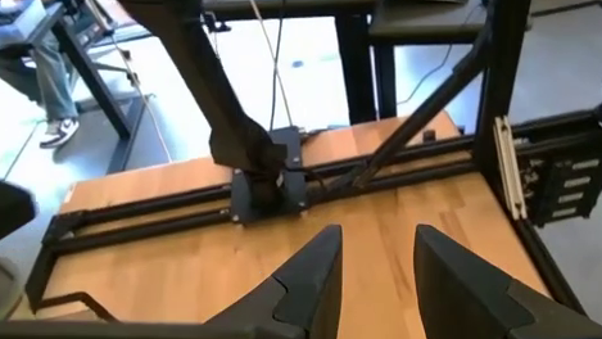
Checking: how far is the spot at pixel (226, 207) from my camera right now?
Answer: about 28.1 inches
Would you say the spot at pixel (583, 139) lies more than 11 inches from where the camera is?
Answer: yes
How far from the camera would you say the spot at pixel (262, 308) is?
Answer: about 2.5 inches
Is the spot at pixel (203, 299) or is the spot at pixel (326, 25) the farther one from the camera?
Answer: the spot at pixel (326, 25)
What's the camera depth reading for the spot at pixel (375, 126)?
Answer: about 31.6 inches
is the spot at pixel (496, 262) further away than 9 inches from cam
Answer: yes
